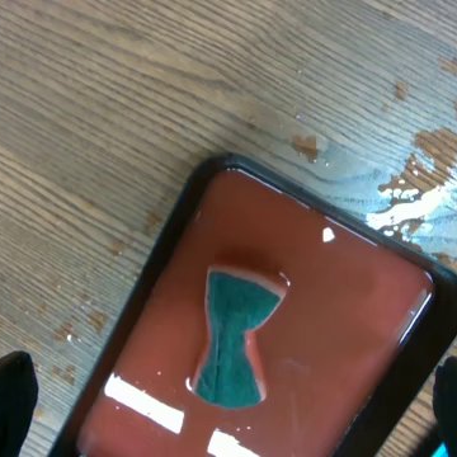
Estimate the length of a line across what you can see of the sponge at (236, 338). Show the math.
Real size ≈ 9.5 cm
Edges: (224, 406), (249, 269)
Size in pixels = √((249 - 224)² + (406 - 269)²) = 139 px
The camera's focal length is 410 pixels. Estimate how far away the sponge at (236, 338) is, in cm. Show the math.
Depth = focal length × real size / size in pixels = 410 × 9.5 / 139 = 28.0 cm
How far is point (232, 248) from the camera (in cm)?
28.8
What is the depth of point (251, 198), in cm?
28.2
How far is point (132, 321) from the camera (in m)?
0.297
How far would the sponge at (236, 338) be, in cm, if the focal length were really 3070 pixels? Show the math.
Depth = focal length × real size / size in pixels = 3070 × 9.5 / 139 = 209.8 cm
